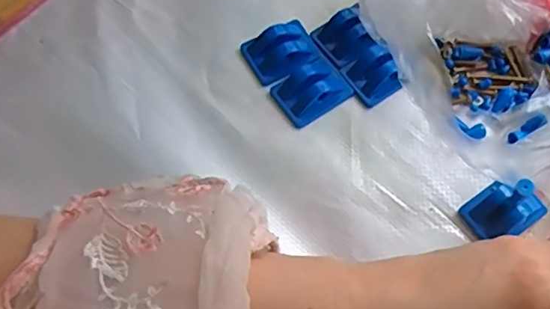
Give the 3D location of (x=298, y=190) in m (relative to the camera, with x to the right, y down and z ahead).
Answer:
(0.015, 0.022, 0.339)

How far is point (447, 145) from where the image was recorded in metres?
0.342

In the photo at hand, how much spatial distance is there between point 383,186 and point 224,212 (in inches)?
4.59

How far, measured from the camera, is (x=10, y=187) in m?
0.363

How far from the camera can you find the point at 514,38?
0.355m

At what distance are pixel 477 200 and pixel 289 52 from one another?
0.151m

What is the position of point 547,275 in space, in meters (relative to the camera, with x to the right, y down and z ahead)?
(0.126, 0.056, 0.241)

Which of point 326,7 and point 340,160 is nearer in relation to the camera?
point 340,160

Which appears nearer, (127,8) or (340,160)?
(340,160)

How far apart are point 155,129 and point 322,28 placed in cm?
12.7

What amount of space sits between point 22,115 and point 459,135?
27.0 centimetres

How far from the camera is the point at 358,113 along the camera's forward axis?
0.363 m

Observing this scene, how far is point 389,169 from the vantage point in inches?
13.41

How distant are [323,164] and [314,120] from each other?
0.109ft

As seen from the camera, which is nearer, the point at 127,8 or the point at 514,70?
the point at 514,70

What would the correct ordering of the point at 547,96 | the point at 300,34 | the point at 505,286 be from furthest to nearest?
the point at 300,34 → the point at 547,96 → the point at 505,286

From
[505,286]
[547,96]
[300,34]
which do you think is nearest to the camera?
[505,286]

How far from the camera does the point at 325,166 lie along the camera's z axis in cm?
34.4

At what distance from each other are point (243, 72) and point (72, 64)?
106mm

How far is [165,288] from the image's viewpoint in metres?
0.243

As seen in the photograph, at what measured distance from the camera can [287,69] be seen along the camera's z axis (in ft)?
1.208

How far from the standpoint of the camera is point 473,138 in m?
0.339

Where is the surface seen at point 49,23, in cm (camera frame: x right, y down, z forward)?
(-14.5, -8.4, 40.7)
